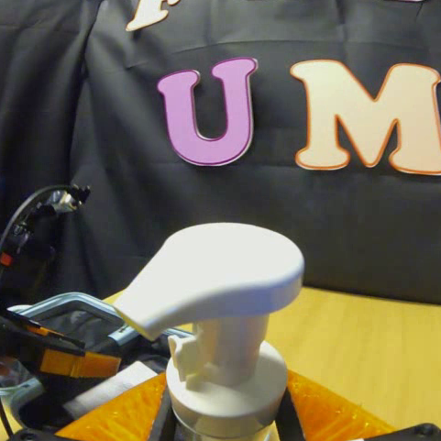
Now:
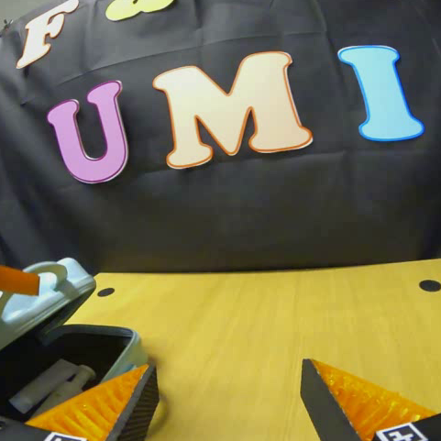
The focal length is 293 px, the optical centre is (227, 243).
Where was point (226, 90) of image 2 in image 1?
[372, 94]
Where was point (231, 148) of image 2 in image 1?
[370, 159]
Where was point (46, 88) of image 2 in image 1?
[160, 54]
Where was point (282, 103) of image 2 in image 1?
[429, 122]
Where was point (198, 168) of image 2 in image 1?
[329, 173]
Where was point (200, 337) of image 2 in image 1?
[303, 363]
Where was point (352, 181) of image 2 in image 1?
out of view
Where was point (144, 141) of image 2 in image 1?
[270, 131]
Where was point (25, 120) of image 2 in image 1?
[129, 85]
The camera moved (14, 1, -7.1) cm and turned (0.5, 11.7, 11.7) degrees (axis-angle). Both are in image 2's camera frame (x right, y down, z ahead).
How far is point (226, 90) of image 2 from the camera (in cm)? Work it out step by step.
Match in image 1: (372, 94)
Lens distortion: too large to triangulate
Estimated depth ≈ 67.3 cm
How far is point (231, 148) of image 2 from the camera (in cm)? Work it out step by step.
Match in image 1: (370, 159)
Lens distortion: too large to triangulate
Estimated depth ≈ 72.0 cm
